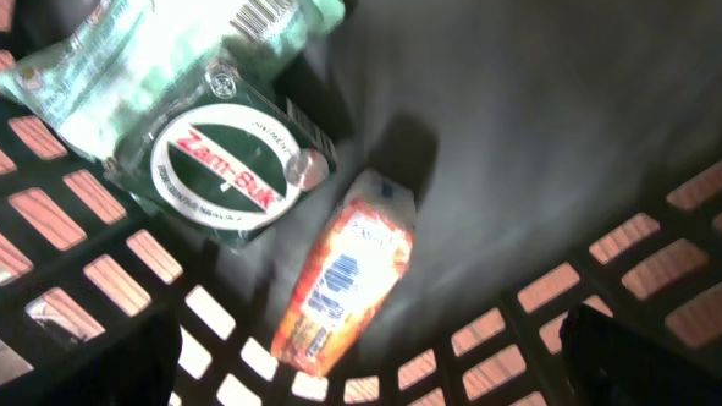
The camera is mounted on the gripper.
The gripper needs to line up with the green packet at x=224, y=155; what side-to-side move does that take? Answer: 53 millimeters left to line up with the green packet at x=224, y=155.
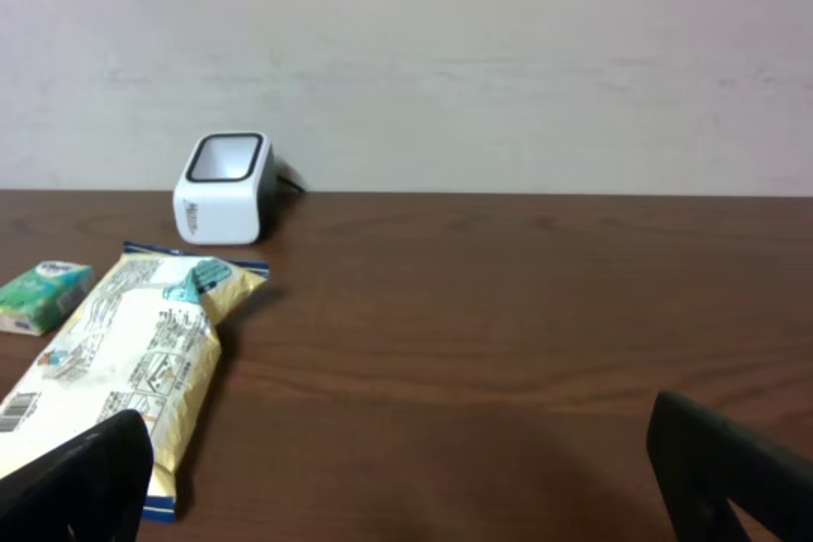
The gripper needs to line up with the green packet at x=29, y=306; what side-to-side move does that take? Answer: 282 millimeters left to line up with the green packet at x=29, y=306.
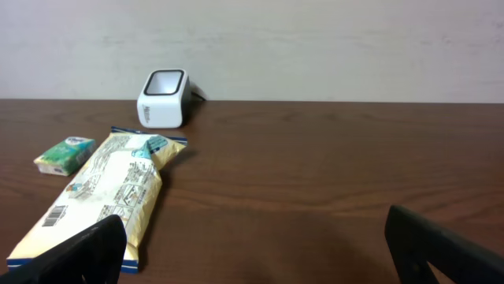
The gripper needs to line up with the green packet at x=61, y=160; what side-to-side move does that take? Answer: 282 millimeters left to line up with the green packet at x=61, y=160.
